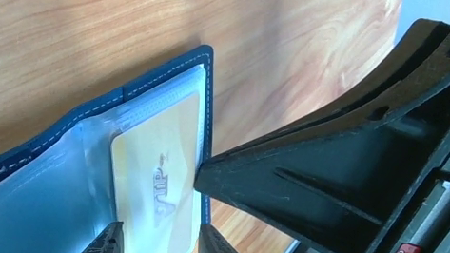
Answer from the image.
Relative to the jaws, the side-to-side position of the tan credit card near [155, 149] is 0.1 in to the left.
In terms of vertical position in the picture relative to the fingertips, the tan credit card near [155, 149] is further up.
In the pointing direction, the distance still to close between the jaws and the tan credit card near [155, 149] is 1.3 in.
